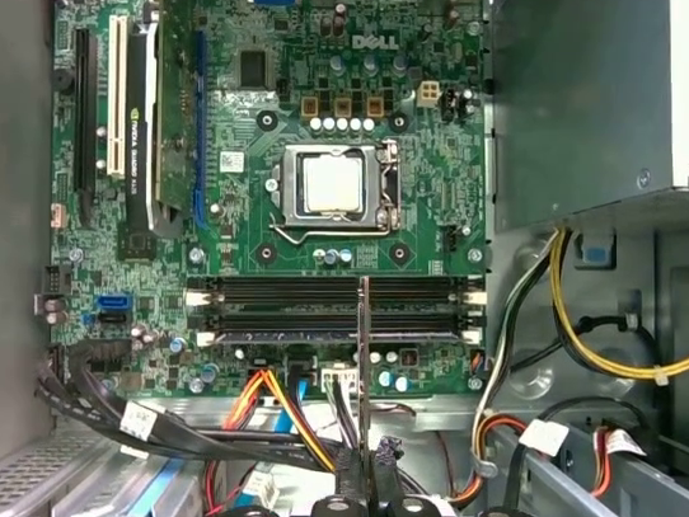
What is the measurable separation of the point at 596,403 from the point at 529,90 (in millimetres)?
187

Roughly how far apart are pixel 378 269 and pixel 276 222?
0.063 metres

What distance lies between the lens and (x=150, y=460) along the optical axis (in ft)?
0.755

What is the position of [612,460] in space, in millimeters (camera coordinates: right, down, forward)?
(128, 97, 239)

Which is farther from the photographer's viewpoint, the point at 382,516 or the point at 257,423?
the point at 257,423

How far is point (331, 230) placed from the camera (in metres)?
0.284

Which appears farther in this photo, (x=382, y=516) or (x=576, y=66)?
(x=576, y=66)

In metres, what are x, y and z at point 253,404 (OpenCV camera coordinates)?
(-0.044, 0.071, 0.243)

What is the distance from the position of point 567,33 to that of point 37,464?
0.305 meters

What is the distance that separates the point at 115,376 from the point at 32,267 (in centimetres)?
7.3

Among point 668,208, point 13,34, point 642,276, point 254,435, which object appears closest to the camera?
point 668,208

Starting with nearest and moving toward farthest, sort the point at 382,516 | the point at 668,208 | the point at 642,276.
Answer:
the point at 382,516 < the point at 668,208 < the point at 642,276

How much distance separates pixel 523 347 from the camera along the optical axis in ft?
0.987

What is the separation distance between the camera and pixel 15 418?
0.244m

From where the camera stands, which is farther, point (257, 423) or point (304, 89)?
point (304, 89)

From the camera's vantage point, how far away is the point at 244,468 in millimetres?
242

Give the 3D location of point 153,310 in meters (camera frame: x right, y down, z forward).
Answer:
(-0.107, 0.029, 0.277)

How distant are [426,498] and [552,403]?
213 millimetres

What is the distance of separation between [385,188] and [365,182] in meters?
0.013

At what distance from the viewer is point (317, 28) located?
0.954 feet

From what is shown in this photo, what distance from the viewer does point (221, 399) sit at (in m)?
0.277

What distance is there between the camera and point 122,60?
0.268 m

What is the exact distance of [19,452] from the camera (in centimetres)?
24.2
